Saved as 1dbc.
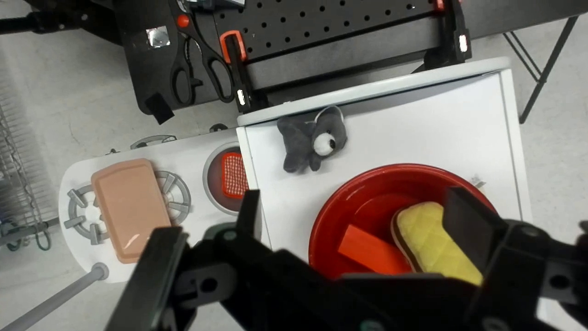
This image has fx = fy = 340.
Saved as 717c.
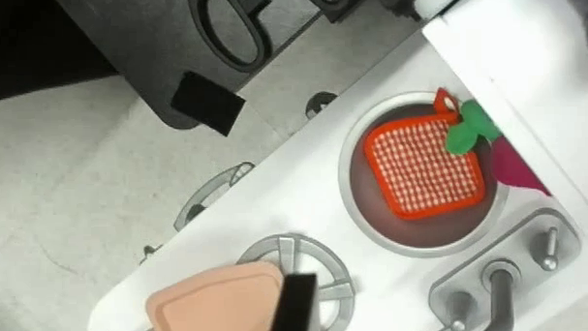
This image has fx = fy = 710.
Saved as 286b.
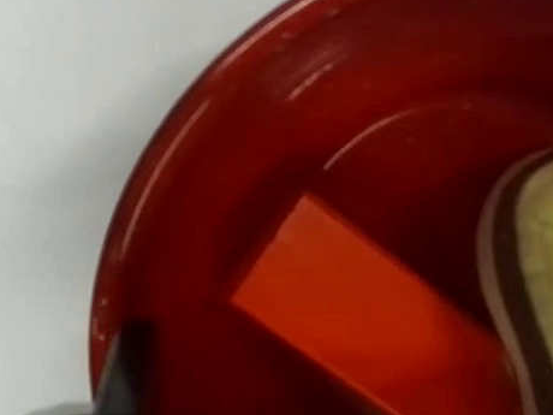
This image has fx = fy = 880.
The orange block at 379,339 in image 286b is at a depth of 18 cm.
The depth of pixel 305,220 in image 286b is 18 cm.
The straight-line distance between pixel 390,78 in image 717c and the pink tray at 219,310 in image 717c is 30 cm.
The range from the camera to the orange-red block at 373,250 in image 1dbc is 31 cm.
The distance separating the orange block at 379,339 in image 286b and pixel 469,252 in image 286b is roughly 4 cm.
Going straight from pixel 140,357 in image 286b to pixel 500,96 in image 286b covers 10 cm.
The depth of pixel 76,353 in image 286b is 22 cm.
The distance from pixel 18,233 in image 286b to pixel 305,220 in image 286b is 8 cm.
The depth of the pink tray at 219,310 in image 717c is 74 cm.
